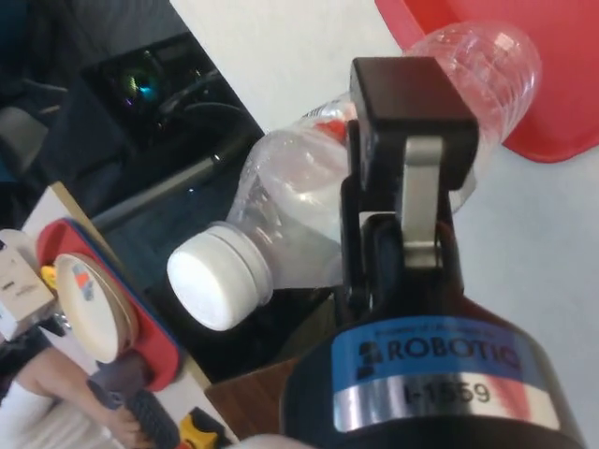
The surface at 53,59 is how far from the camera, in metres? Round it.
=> 2.27 metres
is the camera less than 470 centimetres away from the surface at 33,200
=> Yes
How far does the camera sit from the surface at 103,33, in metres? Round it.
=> 1.99 metres
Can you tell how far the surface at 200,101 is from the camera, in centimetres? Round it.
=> 144 centimetres
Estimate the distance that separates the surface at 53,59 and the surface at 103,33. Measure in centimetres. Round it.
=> 40 centimetres
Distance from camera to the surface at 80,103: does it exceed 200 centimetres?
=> No
